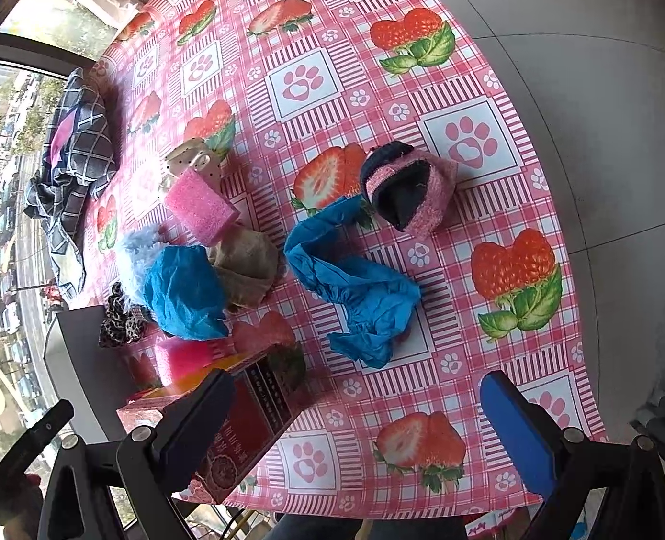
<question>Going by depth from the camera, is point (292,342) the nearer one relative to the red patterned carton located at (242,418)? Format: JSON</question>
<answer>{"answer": false}</answer>
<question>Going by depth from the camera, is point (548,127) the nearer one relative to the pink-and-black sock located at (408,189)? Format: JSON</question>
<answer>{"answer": false}</answer>
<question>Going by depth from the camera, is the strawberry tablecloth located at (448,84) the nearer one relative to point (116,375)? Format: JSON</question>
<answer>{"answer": true}</answer>
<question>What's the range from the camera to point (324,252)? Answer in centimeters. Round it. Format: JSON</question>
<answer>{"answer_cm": 24}</answer>
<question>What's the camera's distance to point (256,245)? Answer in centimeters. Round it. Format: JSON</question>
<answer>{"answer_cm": 25}</answer>
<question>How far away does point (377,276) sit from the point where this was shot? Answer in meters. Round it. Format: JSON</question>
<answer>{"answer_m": 0.22}</answer>
